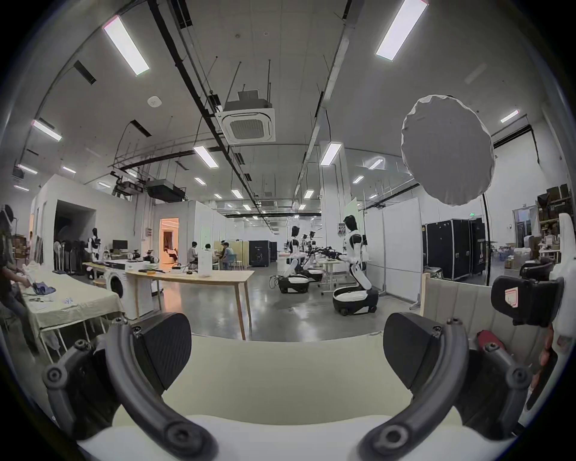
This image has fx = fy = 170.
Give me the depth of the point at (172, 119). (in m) 4.01 metres
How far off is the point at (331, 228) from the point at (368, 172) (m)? 3.93 metres
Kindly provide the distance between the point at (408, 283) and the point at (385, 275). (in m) 0.70 metres
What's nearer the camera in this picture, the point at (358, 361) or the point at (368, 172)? the point at (358, 361)
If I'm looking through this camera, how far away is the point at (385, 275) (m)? 3.11 metres
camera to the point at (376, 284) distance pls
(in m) 3.42 metres
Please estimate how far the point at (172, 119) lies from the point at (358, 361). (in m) 6.96 metres
